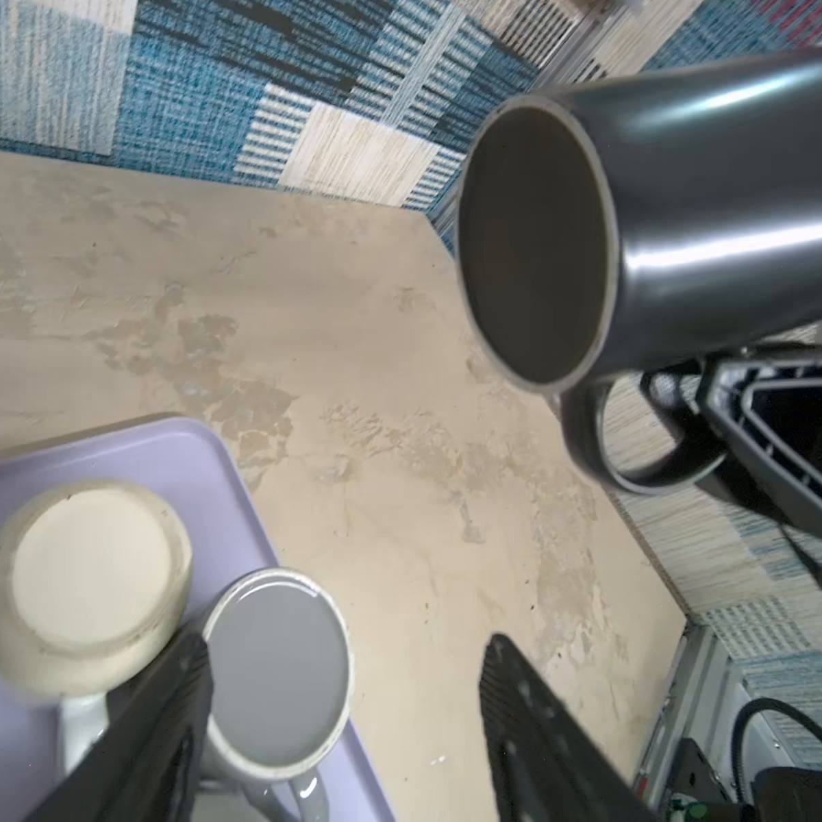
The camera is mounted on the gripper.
Question: Tap the cream mug located at x=83, y=569 on its side farthest from the grey mug located at x=278, y=677. Does it scoot left or right as the camera sees it?
Answer: right

Question: If you push the cream mug located at x=83, y=569 sideways from its left side, as seen from the camera, does it move away from the gripper or toward the gripper?
Answer: toward the gripper

Question: If the camera pans steadily, which direction, left or right, makes the grey mug located at x=278, y=677 drop out of view soonest?
Answer: right

